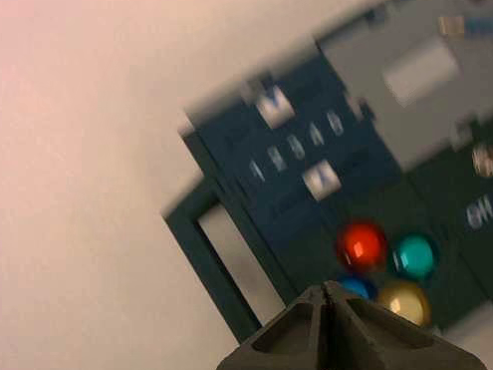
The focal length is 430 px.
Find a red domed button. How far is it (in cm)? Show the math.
Location: (363, 243)
Edges: (363, 221), (363, 270)
Span in the image = 270 - 221 = 49 px
True span ~ 3.0 cm
Depth = focal length * true span / span in the image = 430 * 3.0 / 49 = 26.3 cm
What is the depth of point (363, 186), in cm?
27.5
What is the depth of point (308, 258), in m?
0.269
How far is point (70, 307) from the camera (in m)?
0.347
